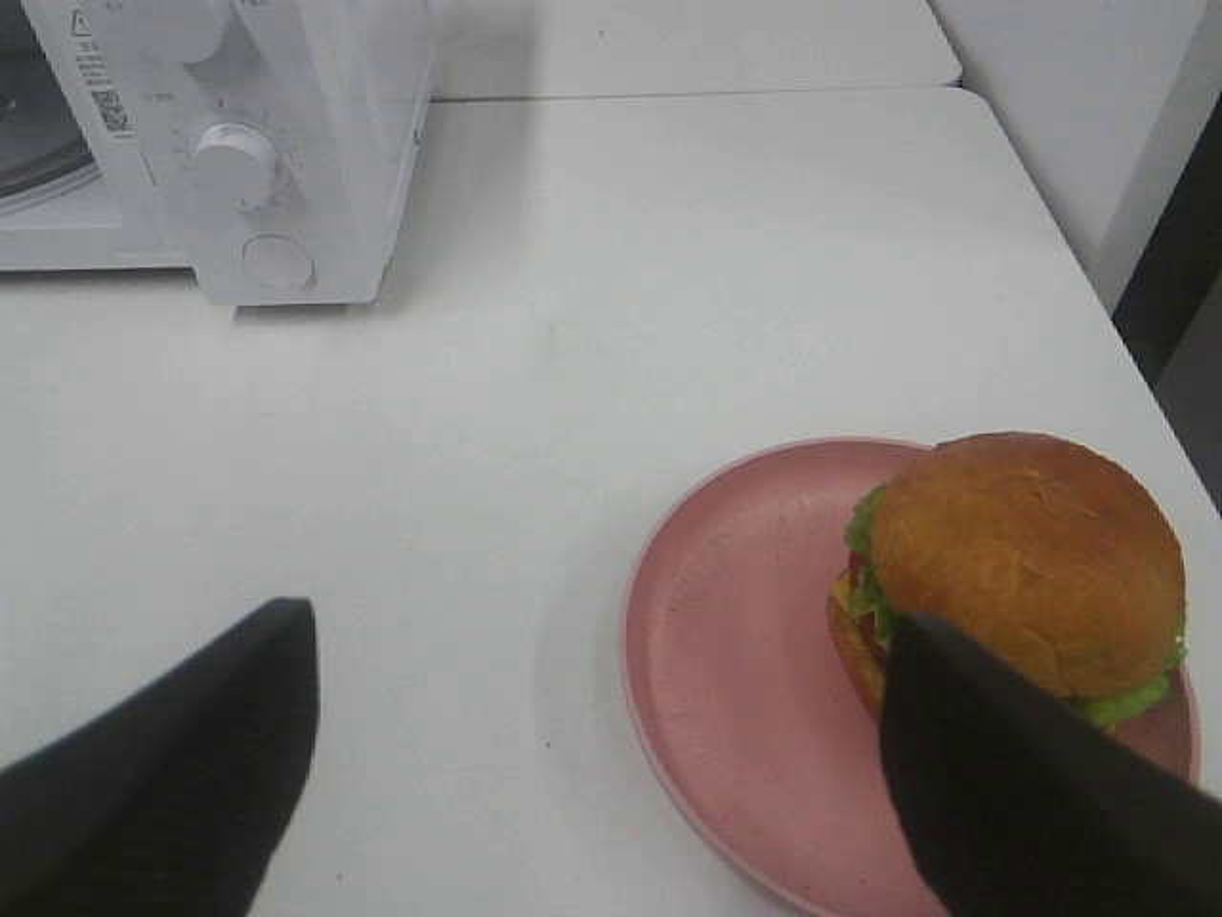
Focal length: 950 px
Tapping the burger on its left edge sends it which way, toward the centre or away from the centre of the image?
away from the centre
After rotating this photo by 360 degrees, is the burger to the left or right of the round door button near (277, 262)?
right
If an editor dragged the two together until they overlapped, respecting occlusion by depth, which of the round door button near (277, 262) or the burger would get covered?
the round door button
If a hand at the photo's centre reaches for the round door button near (277, 262), does it go left or right?
left
